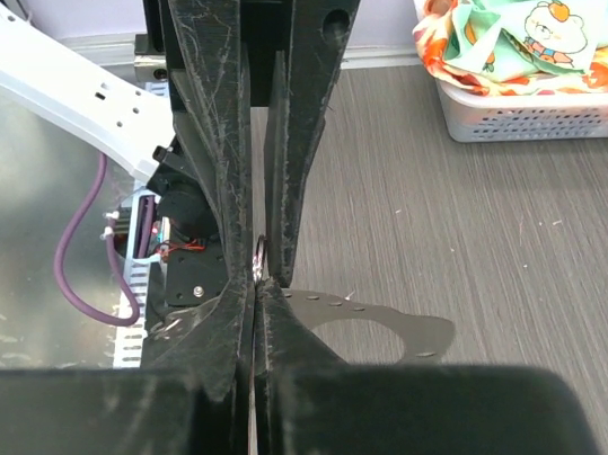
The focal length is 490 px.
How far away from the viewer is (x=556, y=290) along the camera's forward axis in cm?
50.4

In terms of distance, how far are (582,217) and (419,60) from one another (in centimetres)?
28.0

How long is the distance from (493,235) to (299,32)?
0.452 metres

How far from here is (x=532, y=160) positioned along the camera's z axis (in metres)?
0.580

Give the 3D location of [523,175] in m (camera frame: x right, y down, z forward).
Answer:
(0.247, -0.059, 0.570)

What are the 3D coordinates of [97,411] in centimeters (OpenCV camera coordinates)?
(-1.4, 1.3, 3.2)

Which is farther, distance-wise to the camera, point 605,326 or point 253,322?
point 605,326

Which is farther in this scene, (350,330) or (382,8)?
(382,8)

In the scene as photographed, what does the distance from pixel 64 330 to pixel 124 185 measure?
0.177 metres

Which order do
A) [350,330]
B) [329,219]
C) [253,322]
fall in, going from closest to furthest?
[253,322]
[350,330]
[329,219]

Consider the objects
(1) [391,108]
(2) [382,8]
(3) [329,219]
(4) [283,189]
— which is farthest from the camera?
(2) [382,8]

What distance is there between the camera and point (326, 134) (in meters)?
0.596

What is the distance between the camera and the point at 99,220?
1.746 ft

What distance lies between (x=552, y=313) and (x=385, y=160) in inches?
9.26

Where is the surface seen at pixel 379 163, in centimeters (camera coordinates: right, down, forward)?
(8.7, -7.4, 57.6)

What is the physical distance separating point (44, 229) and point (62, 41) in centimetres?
30.7

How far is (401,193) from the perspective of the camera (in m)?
0.556

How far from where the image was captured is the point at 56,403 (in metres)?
0.032

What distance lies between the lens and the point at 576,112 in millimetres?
524

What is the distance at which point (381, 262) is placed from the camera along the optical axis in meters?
0.515

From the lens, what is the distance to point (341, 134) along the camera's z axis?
0.595 m

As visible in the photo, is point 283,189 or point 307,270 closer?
point 283,189

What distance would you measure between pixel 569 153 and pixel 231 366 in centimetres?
60.7
